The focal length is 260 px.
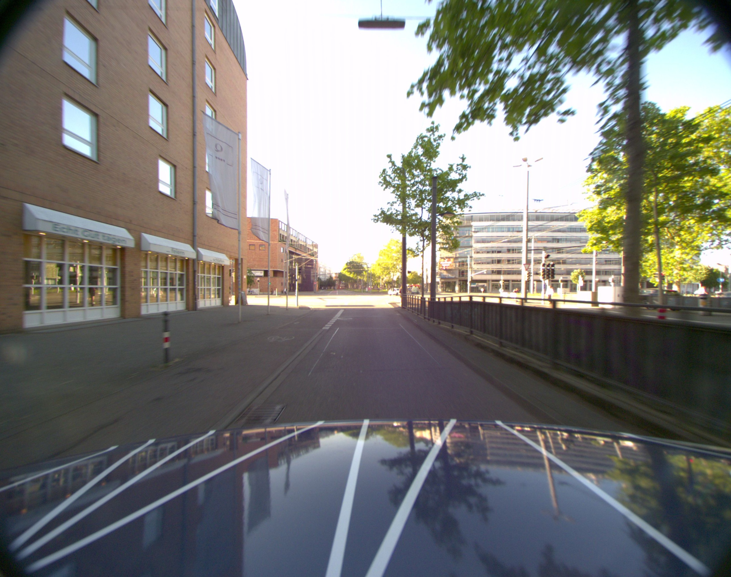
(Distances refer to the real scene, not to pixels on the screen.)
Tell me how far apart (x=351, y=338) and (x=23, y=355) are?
301 inches

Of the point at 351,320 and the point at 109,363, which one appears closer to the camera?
the point at 109,363

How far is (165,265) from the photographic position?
512 inches

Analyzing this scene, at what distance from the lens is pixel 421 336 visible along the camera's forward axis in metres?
8.83

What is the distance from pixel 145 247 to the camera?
1122cm

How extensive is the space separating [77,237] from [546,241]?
312 feet

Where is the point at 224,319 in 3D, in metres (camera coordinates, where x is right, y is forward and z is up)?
(-6.89, 12.44, -1.35)

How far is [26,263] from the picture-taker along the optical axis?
25.1ft

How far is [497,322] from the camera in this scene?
498 cm

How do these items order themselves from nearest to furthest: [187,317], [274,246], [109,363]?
[109,363] < [187,317] < [274,246]

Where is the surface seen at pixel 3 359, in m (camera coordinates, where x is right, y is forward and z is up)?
(-7.57, 5.36, -1.42)

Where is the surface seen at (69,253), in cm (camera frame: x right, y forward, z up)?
(-1023, 884, 130)

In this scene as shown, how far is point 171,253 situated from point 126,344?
7.15 m

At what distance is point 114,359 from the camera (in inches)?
222

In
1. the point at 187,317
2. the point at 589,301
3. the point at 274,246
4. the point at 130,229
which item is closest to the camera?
the point at 130,229

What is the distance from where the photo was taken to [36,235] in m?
7.40

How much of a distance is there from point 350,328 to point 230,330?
4.53m

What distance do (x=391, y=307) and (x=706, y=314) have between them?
16.4 m

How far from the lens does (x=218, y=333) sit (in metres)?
9.10

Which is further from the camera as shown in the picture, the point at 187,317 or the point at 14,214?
the point at 187,317

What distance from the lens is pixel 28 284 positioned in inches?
303

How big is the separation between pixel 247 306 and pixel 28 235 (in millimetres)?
12913

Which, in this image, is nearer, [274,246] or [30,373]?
[30,373]
